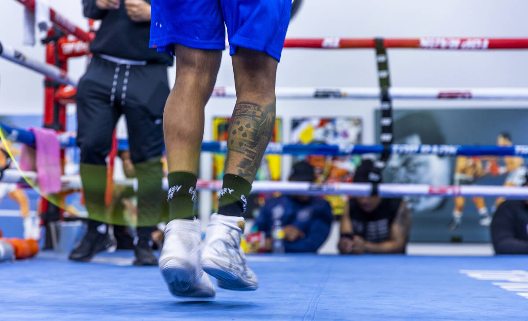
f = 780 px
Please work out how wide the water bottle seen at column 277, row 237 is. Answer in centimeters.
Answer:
7.7 cm
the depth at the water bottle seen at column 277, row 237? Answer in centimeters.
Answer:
492.9 cm
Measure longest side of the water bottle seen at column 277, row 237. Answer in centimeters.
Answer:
21.4 cm
